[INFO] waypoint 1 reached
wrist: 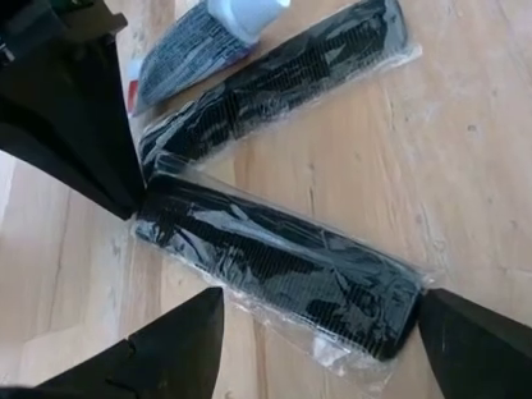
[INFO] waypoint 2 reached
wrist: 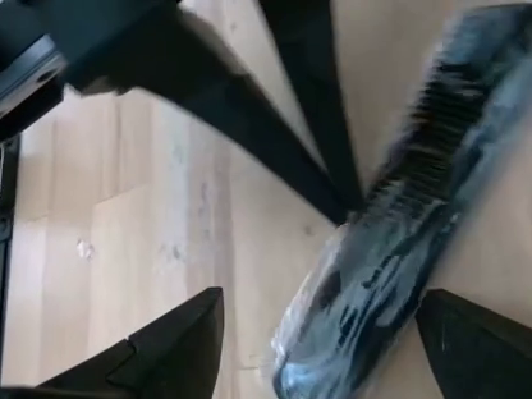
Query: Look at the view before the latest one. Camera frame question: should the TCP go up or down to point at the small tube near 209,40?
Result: up
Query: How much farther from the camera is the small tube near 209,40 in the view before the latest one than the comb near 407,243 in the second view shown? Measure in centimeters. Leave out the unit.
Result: 6.1
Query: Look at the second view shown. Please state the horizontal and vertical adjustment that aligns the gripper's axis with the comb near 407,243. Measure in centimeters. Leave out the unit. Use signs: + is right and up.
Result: (+2.1, +1.8)
